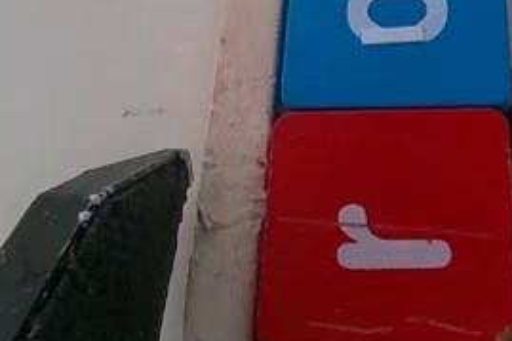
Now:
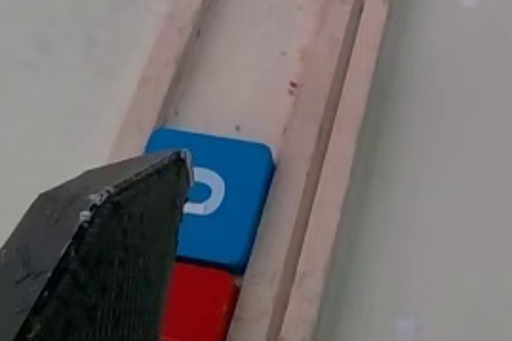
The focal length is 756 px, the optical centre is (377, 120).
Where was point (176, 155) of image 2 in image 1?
on the gripper
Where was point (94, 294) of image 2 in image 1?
on the gripper
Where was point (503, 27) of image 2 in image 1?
out of view
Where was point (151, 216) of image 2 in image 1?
on the gripper
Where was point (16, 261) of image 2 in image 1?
on the gripper
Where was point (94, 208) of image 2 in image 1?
on the gripper
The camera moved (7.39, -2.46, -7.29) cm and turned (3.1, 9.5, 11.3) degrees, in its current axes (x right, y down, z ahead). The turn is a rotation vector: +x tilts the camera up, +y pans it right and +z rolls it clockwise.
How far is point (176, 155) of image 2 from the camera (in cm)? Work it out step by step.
Same point in image 1: it moves with the camera, so can't triangulate
Estimated depth ≈ 9.9 cm
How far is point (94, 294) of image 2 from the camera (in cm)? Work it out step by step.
Same point in image 1: it moves with the camera, so can't triangulate
Estimated depth ≈ 7.3 cm
